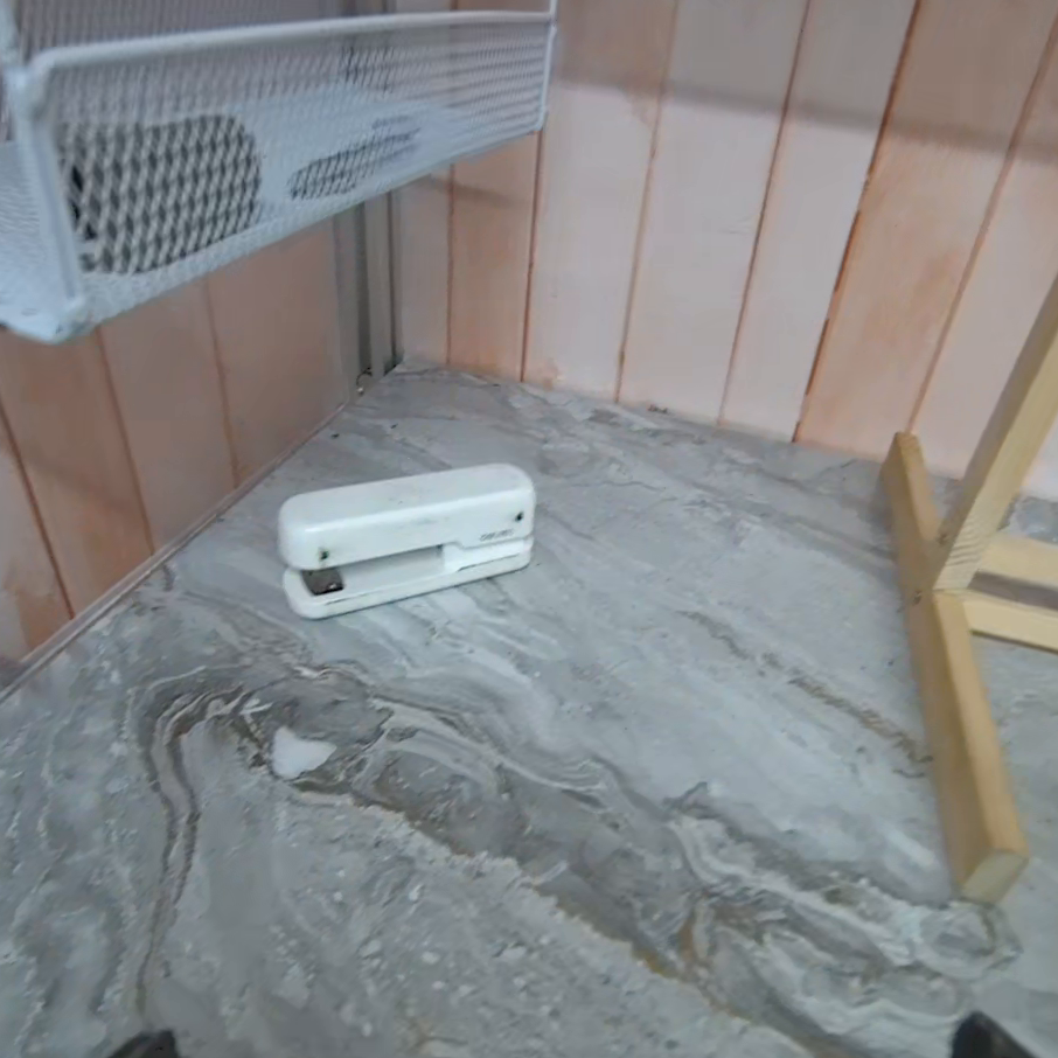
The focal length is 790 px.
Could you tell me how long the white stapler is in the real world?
100 mm
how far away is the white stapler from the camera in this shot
302 mm
